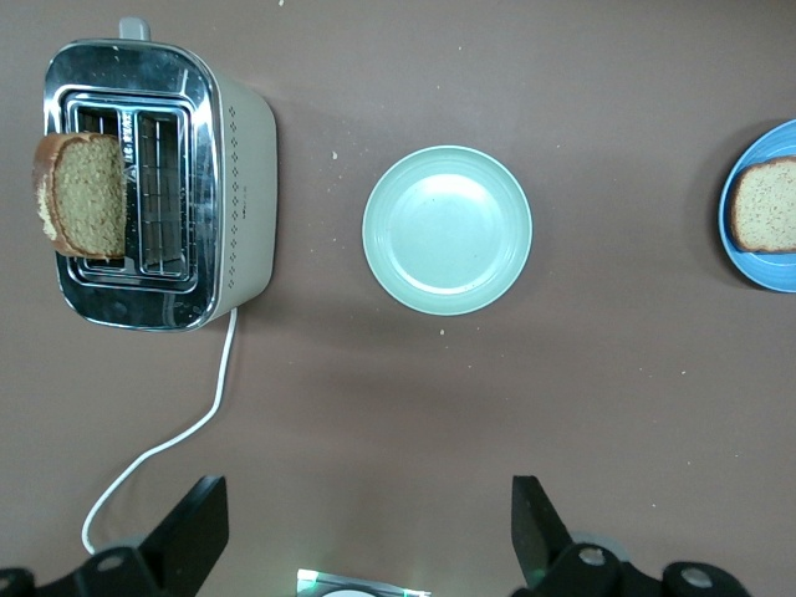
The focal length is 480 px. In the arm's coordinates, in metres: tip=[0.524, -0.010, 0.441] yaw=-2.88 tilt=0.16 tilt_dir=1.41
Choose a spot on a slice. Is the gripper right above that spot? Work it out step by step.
Slice: at (78, 177)
Spot straight below the gripper: (416, 270)
Offset right in the image: about -0.270 m
Offset up in the image: about 0.115 m
Image right, in the arm's axes = (cos(yaw), sin(yaw)) = (cos(-2.88), sin(-2.88)) = (-0.966, -0.259)
Image up, in the arm's axes = (-sin(yaw), cos(yaw)) = (0.259, -0.966)
Move = offset right * image right + offset up * image up = -0.270 * (-0.966, -0.259) + 0.115 * (0.259, -0.966) = (0.291, -0.041) m
Target = tip + move = (0.524, -0.010) + (0.291, -0.041) = (0.815, -0.051) m
Length of the move = sqrt(0.291^2 + (-0.041)^2) = 0.294 m
Lined up (within 0.02 m)? 0.294 >= 0.02, so no
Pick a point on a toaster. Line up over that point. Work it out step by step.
Toaster: at (194, 131)
Spot straight below the gripper: (416, 270)
Offset right in the image: about -0.178 m
Offset up in the image: about 0.150 m
Image right, in the arm's axes = (cos(yaw), sin(yaw)) = (cos(-2.88), sin(-2.88)) = (-0.966, -0.259)
Image up, in the arm's axes = (-sin(yaw), cos(yaw)) = (0.259, -0.966)
Move = offset right * image right + offset up * image up = -0.178 * (-0.966, -0.259) + 0.150 * (0.259, -0.966) = (0.211, -0.099) m
Target = tip + move = (0.524, -0.010) + (0.211, -0.099) = (0.735, -0.109) m
Length of the move = sqrt(0.211^2 + (-0.099)^2) = 0.233 m
Lined up before moving (within 0.02 m)? 0.233 >= 0.02, so no
